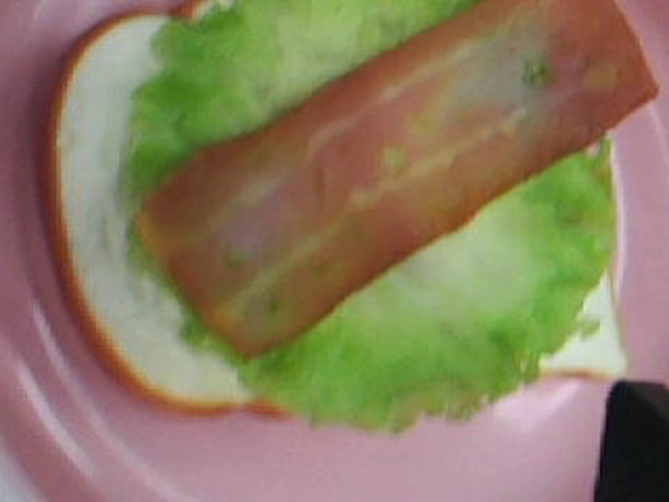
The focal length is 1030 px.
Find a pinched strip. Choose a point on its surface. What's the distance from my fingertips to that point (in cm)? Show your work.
Where the fingertips would meet: pixel (290, 459), depth ≈ 12.1 cm
Pinched strip: pixel (287, 214), depth ≈ 21.6 cm
Forward = object depth − fingertip depth = 21.6 − 12.1 = 9.5 cm
Right of the fingertips ≈ -0.1 cm
Down from the fingertips ≈ -2.6 cm
Total distance = √(forward² + right² + down²) = √(9.5² + (-0.1)² + (-2.6)²) = 9.8 cm
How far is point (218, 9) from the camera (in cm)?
22.8
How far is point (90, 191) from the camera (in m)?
0.221
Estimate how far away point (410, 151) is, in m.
0.222
